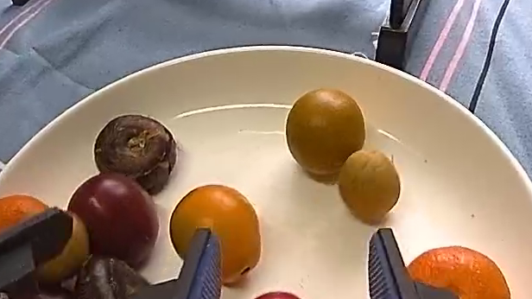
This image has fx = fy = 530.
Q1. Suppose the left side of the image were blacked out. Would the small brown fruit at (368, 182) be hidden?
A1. No.

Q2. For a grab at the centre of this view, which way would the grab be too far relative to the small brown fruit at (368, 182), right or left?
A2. Left.

